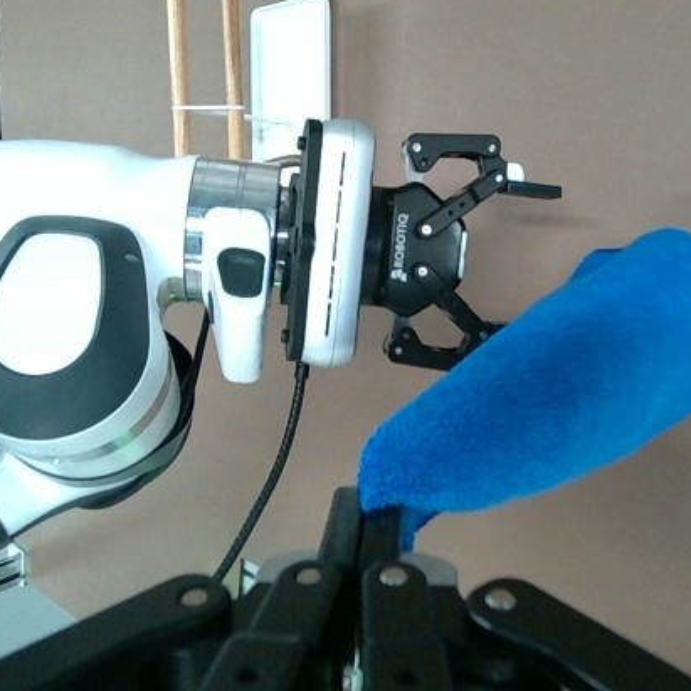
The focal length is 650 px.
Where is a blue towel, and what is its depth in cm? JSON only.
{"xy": [621, 353], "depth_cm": 19.2}
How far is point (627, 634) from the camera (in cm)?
53.7
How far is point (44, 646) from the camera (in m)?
0.098
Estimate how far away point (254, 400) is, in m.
0.770
